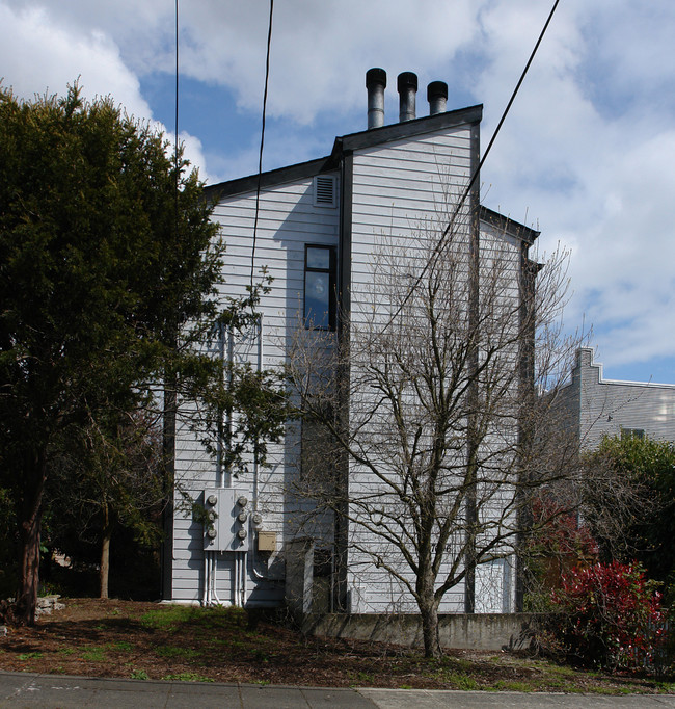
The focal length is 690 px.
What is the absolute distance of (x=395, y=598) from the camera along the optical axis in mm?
11414

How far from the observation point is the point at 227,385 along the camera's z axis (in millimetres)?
10070

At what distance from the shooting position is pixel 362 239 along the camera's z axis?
1264cm

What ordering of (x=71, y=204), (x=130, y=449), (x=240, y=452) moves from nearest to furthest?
(x=71, y=204)
(x=240, y=452)
(x=130, y=449)

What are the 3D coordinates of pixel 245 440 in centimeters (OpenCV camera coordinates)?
(-135, 126, 1007)

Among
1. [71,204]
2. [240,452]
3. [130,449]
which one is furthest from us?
[130,449]

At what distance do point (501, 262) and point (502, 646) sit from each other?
6.15 m

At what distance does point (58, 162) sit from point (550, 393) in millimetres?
7020

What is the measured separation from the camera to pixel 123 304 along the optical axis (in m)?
9.08

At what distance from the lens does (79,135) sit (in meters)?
9.62

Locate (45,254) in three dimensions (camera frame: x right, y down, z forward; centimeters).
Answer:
(-356, -122, 835)

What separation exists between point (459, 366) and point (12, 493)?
25.3 ft

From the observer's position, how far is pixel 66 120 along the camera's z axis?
31.6ft

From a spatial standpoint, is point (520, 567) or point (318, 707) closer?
point (318, 707)

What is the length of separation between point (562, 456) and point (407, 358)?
7.61ft

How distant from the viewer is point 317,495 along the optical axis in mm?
9023

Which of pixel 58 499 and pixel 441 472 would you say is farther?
pixel 58 499

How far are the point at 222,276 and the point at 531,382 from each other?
600cm

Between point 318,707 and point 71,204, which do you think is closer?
point 318,707

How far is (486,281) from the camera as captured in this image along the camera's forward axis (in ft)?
29.7

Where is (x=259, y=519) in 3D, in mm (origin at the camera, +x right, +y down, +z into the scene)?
(-1375, 2887, 12039)

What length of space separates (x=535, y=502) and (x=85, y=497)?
27.4 ft

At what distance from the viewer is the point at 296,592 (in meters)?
11.0
